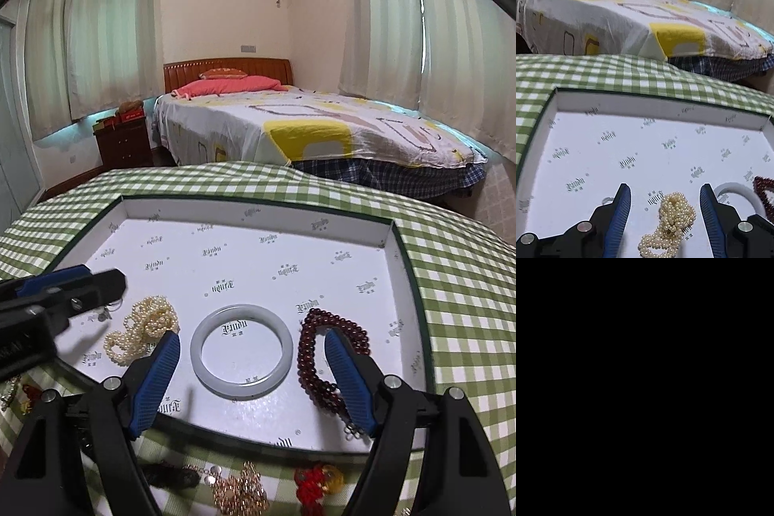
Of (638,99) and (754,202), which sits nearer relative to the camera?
(754,202)

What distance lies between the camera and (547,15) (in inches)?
30.21

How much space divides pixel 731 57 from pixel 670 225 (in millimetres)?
779

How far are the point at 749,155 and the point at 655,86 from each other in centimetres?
18.6

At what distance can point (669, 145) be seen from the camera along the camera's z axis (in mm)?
234

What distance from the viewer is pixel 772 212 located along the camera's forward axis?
0.17 metres

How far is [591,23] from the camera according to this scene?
0.55 metres

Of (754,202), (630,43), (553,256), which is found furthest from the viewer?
(630,43)

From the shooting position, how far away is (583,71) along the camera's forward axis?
32.7cm

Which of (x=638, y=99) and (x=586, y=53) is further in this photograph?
(x=586, y=53)

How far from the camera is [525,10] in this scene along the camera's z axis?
3.459 feet

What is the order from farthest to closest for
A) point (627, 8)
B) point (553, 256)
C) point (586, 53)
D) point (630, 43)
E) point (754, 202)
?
point (586, 53)
point (627, 8)
point (630, 43)
point (754, 202)
point (553, 256)

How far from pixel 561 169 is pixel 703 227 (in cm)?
14.8

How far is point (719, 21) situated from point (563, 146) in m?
1.14

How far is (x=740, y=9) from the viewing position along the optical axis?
4.395ft

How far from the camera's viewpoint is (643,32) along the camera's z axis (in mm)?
426

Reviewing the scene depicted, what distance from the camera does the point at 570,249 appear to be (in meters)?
0.06

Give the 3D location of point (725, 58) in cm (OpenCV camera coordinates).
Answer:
(31.9, -28.8, 71.4)

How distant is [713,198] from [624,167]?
11.7 cm

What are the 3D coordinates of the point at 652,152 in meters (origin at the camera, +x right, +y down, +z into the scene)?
(0.008, 0.026, 0.221)

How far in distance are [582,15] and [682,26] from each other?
0.34m

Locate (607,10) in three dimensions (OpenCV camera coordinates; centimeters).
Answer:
(-11.6, -34.2, 49.2)

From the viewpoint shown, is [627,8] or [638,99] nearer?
[638,99]
